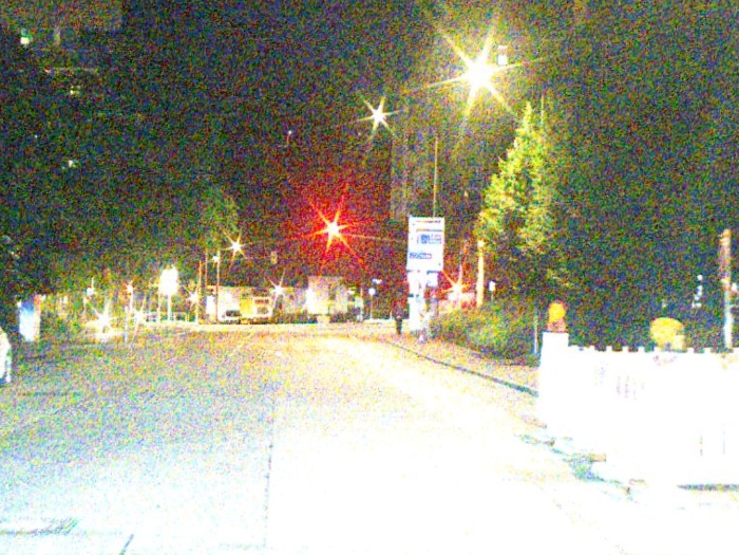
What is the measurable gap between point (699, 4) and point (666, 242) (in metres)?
5.34

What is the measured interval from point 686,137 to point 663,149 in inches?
37.3

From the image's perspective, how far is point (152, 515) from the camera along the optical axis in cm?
1255

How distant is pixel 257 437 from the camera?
20172 millimetres

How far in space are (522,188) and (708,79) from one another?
1305cm

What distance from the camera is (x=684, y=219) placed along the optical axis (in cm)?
3638

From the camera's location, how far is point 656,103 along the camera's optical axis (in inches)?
1413

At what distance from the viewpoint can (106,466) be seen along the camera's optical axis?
16027 millimetres

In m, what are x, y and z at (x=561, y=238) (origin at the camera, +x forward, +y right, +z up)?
(41.17, 4.59, 0.90)

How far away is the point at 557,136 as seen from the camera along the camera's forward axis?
46048mm

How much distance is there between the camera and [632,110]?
36.7 meters

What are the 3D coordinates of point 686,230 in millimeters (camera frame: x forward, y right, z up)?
(35611, 6584, 919)

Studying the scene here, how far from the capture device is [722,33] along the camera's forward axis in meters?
36.7

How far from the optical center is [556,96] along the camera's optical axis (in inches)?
1820

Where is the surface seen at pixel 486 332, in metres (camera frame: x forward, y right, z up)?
(67.13, 4.56, -2.05)

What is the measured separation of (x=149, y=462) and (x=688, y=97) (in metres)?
21.6
